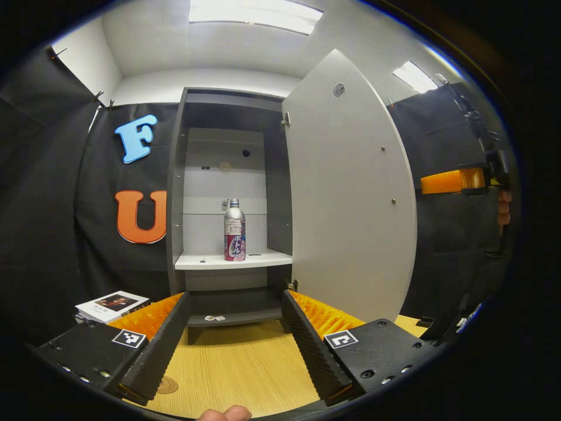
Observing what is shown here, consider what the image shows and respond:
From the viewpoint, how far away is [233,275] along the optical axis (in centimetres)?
67.5

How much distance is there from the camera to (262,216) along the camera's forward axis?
0.752 m

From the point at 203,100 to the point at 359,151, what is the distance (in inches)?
19.46

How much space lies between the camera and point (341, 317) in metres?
0.104

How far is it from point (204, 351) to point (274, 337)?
243mm

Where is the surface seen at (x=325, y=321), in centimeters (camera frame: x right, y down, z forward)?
(3.4, 8.2, 10.1)

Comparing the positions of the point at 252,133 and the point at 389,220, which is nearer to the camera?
the point at 389,220

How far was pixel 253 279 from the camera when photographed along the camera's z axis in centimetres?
70.8

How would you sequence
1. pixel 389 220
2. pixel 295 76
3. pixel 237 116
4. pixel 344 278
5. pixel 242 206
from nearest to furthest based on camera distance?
pixel 389 220
pixel 344 278
pixel 237 116
pixel 242 206
pixel 295 76

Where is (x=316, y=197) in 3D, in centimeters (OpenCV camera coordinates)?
(8.4, -3.4, 42.4)

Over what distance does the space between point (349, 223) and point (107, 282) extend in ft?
3.366

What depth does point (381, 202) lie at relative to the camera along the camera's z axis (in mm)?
263

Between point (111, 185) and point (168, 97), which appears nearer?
point (111, 185)

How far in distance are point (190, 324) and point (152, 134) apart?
1.032 metres

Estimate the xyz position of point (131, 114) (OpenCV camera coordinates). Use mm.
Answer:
(-839, -672, 705)

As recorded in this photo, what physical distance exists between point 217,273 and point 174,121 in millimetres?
968

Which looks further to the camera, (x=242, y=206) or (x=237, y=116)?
(x=242, y=206)

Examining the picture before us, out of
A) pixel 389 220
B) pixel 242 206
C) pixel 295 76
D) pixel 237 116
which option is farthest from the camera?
pixel 295 76

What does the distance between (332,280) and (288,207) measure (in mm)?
289

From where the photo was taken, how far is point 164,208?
741 millimetres

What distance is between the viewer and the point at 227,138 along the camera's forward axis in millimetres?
734

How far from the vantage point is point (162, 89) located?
2.759 feet

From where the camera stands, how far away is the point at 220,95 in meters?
0.484
